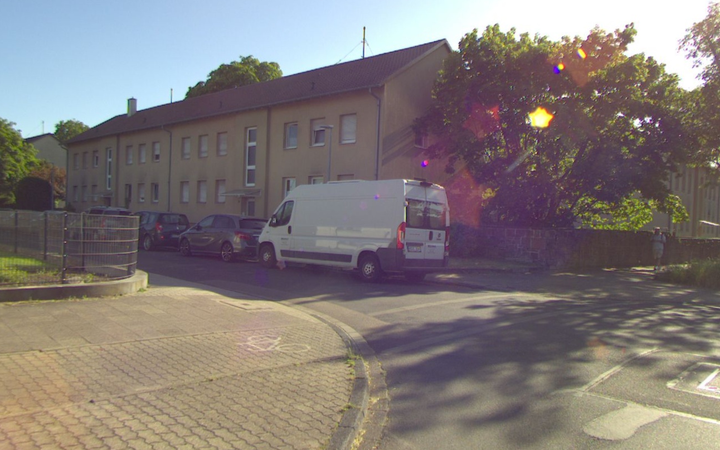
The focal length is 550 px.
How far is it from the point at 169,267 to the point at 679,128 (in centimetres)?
1901

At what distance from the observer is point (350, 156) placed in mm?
25781

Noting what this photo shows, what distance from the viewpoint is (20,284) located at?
8.63 m

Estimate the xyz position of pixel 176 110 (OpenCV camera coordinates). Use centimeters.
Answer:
(-1323, -798, 3914)

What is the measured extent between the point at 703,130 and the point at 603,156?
3.30 metres

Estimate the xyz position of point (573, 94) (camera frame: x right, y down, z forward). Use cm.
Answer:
(950, -561, 2553)

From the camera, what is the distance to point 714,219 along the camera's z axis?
144 ft

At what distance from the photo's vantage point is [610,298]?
12526 millimetres

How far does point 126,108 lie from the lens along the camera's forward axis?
47.2m

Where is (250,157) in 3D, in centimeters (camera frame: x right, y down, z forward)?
(-625, -370, 3111)

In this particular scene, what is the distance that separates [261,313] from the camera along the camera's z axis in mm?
8360

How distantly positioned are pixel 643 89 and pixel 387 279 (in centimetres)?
1546

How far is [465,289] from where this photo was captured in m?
12.4

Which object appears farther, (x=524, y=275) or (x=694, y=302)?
(x=524, y=275)

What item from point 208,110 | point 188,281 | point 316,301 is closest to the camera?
point 316,301

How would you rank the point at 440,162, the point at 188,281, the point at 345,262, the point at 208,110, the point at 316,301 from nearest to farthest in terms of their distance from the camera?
the point at 316,301
the point at 188,281
the point at 345,262
the point at 440,162
the point at 208,110

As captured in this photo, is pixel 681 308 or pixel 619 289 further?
pixel 619 289

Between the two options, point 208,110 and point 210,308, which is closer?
point 210,308

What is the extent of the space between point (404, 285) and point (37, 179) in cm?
4264

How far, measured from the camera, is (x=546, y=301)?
35.2 ft

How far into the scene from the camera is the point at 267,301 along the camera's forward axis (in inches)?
372

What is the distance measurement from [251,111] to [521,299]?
22847 mm

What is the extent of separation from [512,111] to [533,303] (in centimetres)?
1273
